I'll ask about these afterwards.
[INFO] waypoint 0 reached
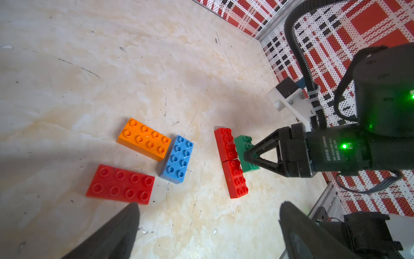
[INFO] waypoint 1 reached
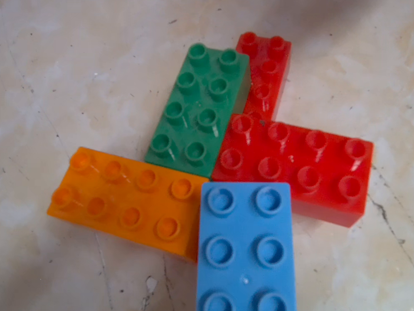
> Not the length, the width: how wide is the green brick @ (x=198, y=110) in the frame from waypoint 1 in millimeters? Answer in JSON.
{"value_mm": 29}
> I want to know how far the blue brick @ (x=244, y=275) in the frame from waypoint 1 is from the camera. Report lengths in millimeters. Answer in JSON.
{"value_mm": 86}
